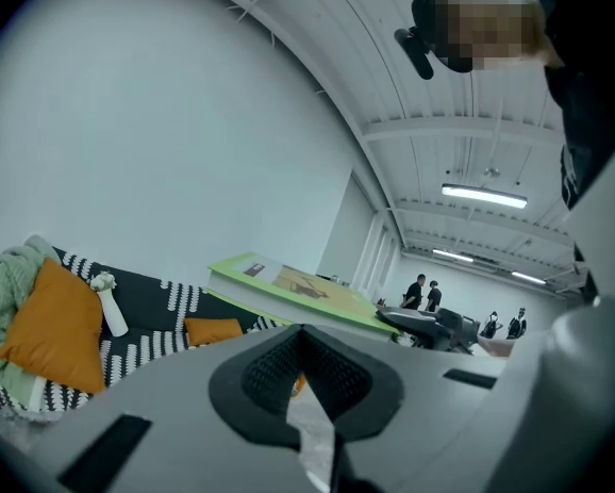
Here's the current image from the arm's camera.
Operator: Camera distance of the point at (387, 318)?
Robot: 172 millimetres
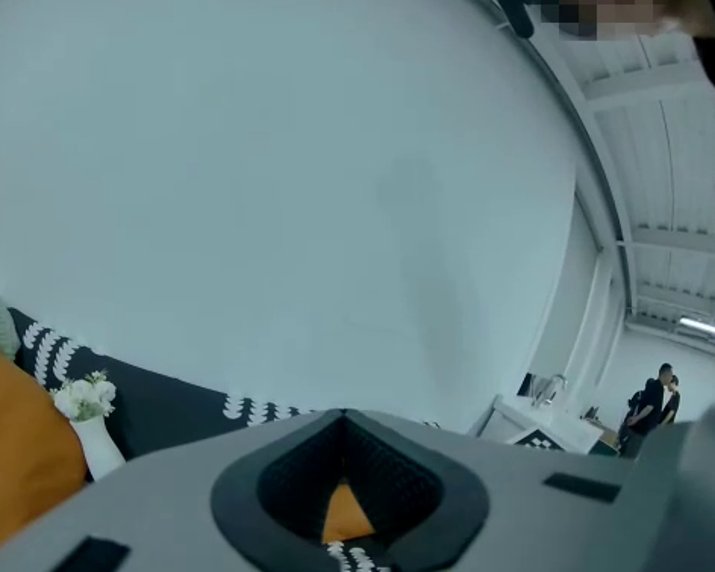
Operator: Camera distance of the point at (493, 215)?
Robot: 807 millimetres
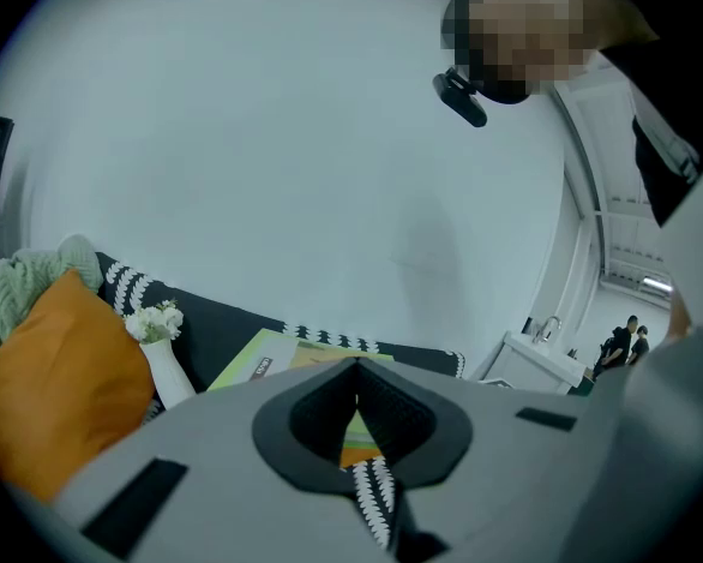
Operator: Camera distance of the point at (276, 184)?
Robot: 420 millimetres
